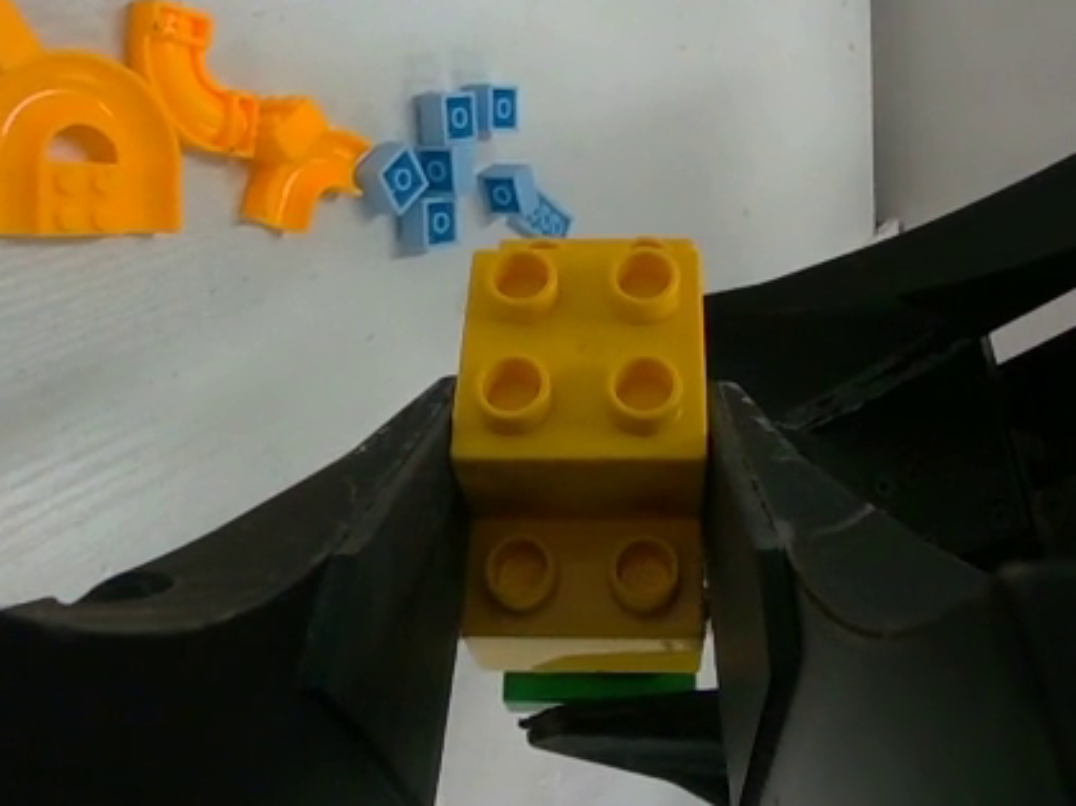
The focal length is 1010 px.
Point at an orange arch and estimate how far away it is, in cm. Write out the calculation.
Pixel: (6, 186)
Endpoints: (62, 52), (62, 234)
Apparent span = 234 − 52 = 182 px
True span ≈ 3.8 cm
Distance from the camera = focal length × true span ÷ apparent span = 1010 × 3.8 ÷ 182 = 21.1 cm
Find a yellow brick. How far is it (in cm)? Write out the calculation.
Pixel: (581, 352)
Endpoints: (579, 242), (579, 514)
Apparent span = 514 − 242 = 272 px
True span ≈ 3.7 cm
Distance from the camera = focal length × true span ÷ apparent span = 1010 × 3.7 ÷ 272 = 13.7 cm
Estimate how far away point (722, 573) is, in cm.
11.3
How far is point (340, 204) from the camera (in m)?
0.29
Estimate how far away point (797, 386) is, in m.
0.21
